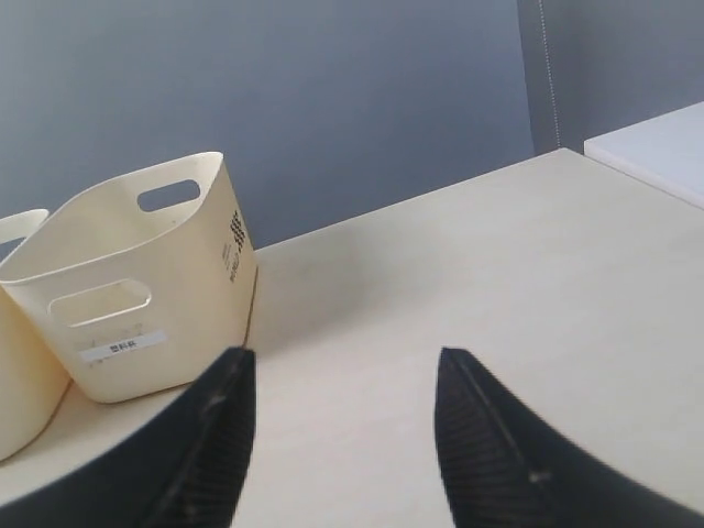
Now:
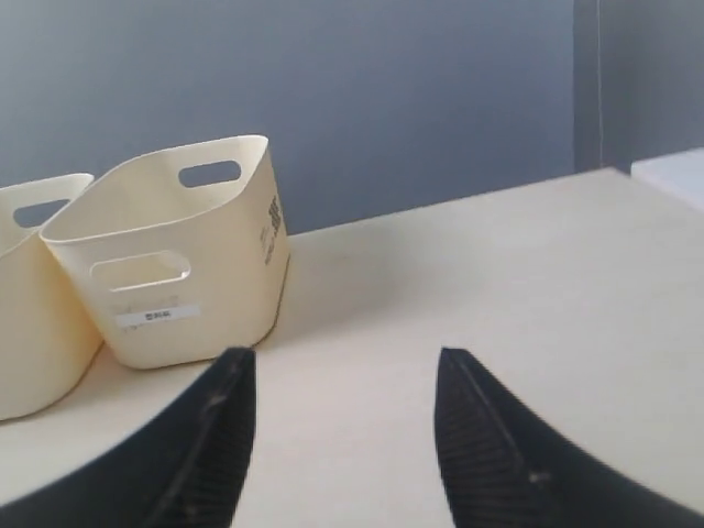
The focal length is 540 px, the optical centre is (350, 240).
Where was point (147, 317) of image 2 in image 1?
[113, 349]
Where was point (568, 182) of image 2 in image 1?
[526, 167]
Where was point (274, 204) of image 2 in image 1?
[236, 219]
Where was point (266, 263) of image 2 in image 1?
[232, 280]
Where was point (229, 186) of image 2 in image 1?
[189, 206]
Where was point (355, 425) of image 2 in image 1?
[335, 434]
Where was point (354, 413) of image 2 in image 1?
[333, 422]
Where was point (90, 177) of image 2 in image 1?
[46, 212]
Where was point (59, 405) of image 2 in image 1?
[32, 449]
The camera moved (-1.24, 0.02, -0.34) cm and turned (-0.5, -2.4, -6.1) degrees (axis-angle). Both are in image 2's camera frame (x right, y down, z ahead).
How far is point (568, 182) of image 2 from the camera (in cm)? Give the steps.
Match in image 1: (526, 167)
Lens distortion: small
Corrected for the turn = (526, 167) rotated by (0.5, 2.4, 6.1) degrees = (559, 182)
Shift in x = 559 - 568 = -9 px, too small to triangulate
Depth by eye: about 68.0 cm
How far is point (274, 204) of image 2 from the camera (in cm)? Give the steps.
Match in image 1: (236, 219)
Lens distortion: small
Corrected for the turn = (236, 219) rotated by (0.5, 2.4, 6.1) degrees = (262, 204)
Shift in x = 262 - 274 = -12 px
Pixels from centre = 262 - 350 = -88 px
Depth = (focal length * move right - pixels from centre * move ahead) / shift = (540 * (-1.24) - (-88) * (-0.34)) / (-12) = (-669.6 - 29.92) / (-12) = -699.52 / (-12) = 58.3 cm
